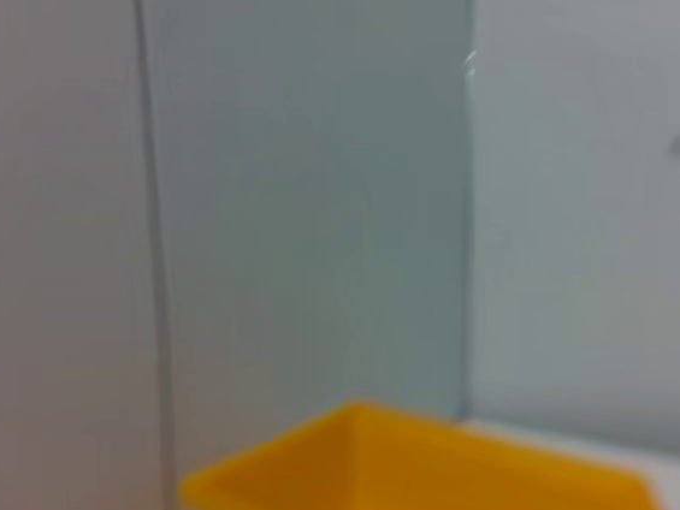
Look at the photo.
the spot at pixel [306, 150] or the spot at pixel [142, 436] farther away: the spot at pixel [306, 150]
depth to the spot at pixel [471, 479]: 41.4 centimetres
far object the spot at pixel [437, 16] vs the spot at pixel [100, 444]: the spot at pixel [437, 16]
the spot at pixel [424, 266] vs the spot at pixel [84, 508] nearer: the spot at pixel [84, 508]
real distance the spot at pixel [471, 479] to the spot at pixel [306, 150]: 24.6 centimetres
